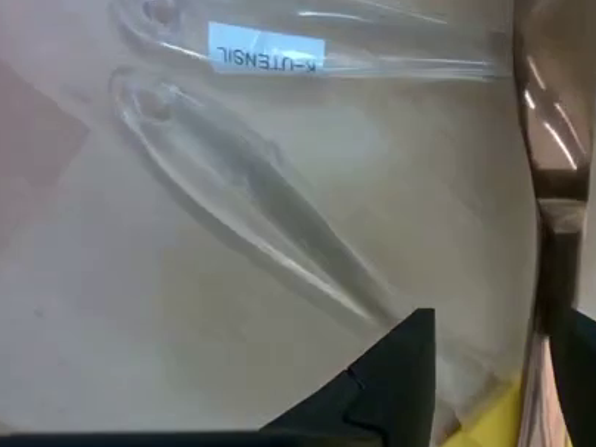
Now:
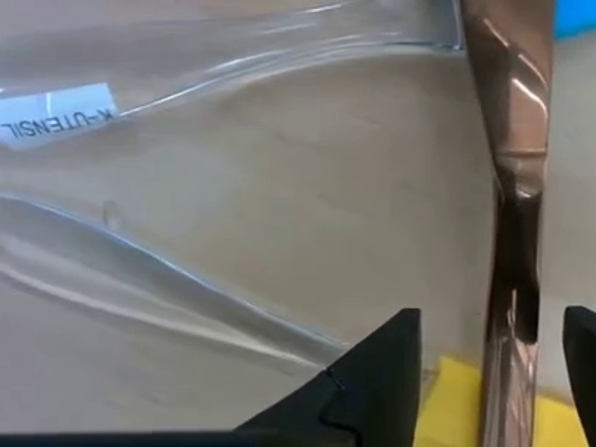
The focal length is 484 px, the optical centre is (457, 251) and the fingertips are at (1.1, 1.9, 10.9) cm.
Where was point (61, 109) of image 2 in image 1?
[274, 50]
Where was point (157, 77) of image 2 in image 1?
[365, 50]
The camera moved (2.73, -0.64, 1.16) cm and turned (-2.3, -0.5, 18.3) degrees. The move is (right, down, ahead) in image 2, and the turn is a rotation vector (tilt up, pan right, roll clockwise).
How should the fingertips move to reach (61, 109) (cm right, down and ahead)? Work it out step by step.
Same point in image 1: (274, 50)
Lens distortion: small
With the camera's turn undone = (274, 50) rotated by (2.3, 0.5, -18.3) degrees = (219, 96)
Shift in x = 219 - 61 = 158 px
Pixels from centre = 219 - 457 = -238 px
Depth = (focal length × move right - pixels from centre × move ahead) / shift = (484 × 2.73 - (-238) × 1.16) / 158 = (1321.32 - (-276.08)) / 158 = 1597.4 / 158 = 10.1 cm
Right of the camera = (x - centre x) × depth / focal length = (61 - 457) × 10.1 / 484 = -8.3 cm
Down from the camera = (y - centre y) × depth / focal length = (109 - 251) × 10.1 / 484 = -3.0 cm
From the fingertips = (right, down, depth) - fingertips = (-8.3, -3.0, 10.1) - (1.1, 1.9, 10.9) = (-9.4, -4.9, -0.8) cm
Would the fingertips close on that exact spot? no
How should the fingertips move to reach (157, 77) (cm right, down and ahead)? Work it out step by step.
Same point in image 1: (365, 50)
Lens distortion: small
With the camera's turn undone = (365, 50) rotated by (2.3, 0.5, -18.3) degrees = (306, 67)
Shift in x = 306 - 157 = 149 px
Pixels from centre = 306 - 457 = -151 px
Depth = (focal length × move right - pixels from centre × move ahead) / shift = (484 × 2.73 - (-151) × 1.16) / 149 = (1321.32 - (-175.16)) / 149 = 1496.48 / 149 = 10.0 cm
Right of the camera ≈ -6.3 cm
Down from the camera ≈ -3.7 cm
From the fingertips = (right, down, depth) - fingertips = (-6.3, -3.7, 10.0) - (1.1, 1.9, 10.9) = (-7.4, -5.6, -0.9) cm
Would the fingertips close on that exact spot? no
